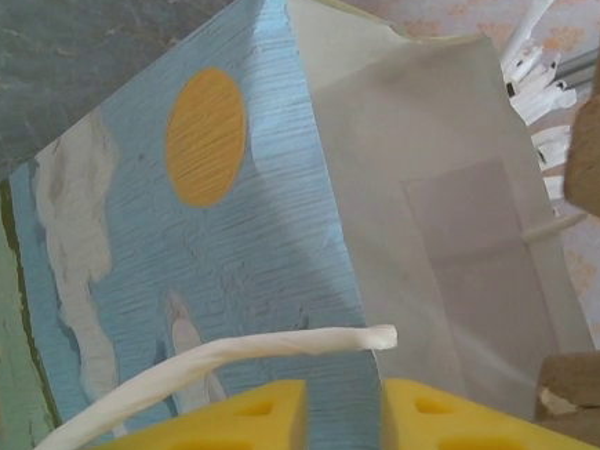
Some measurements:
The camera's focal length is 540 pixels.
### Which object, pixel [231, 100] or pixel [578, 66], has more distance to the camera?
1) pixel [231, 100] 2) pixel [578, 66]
2

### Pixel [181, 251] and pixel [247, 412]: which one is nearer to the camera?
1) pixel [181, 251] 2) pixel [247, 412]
2

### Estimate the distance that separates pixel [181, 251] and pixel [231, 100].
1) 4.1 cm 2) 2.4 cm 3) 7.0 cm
1

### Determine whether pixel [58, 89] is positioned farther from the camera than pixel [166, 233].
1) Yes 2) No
1

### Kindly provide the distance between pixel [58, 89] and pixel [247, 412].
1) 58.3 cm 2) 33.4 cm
2

